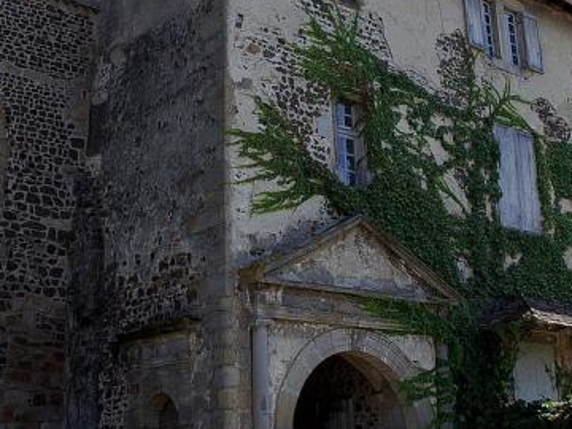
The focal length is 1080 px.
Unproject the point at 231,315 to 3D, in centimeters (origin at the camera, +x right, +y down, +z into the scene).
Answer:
(-63, 115, 1259)

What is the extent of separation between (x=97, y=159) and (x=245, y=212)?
3.83 metres

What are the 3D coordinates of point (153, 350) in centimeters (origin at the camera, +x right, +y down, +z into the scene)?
(-167, 170, 1380)

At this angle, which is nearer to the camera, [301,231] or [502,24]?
[301,231]

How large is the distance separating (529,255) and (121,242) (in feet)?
19.8

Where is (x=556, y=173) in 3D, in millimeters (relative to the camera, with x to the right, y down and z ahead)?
(4340, -651, 17221)

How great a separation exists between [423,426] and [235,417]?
108 inches

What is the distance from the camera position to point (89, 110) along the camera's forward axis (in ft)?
54.2

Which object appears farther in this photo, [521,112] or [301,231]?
[521,112]

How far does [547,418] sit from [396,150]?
4053 millimetres

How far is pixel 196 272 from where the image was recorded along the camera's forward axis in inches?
521

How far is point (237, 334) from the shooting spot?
41.3ft

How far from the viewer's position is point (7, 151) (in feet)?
51.3

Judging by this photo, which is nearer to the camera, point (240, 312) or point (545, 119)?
point (240, 312)

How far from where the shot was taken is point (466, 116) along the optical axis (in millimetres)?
16016

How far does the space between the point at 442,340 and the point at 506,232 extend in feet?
8.02

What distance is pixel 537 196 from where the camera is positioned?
16770 millimetres

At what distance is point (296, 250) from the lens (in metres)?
12.9

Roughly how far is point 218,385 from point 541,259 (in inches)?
241

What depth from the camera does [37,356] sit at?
15.3 meters

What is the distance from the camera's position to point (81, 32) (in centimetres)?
1679
